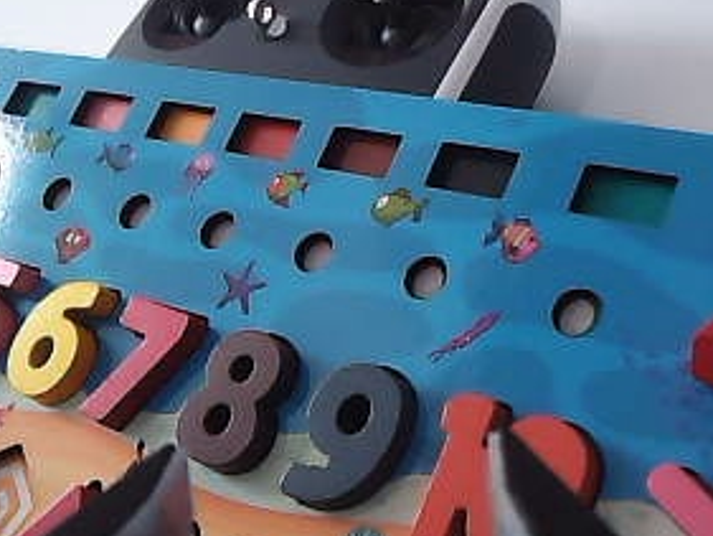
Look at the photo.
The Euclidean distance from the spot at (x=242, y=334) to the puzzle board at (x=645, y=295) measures 11 cm.
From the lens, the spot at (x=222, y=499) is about 31 cm away.
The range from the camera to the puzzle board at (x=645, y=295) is 27 cm.
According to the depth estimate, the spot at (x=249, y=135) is 36 cm from the camera.
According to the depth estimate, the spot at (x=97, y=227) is 38 cm from the camera.
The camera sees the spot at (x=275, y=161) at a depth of 35 cm.
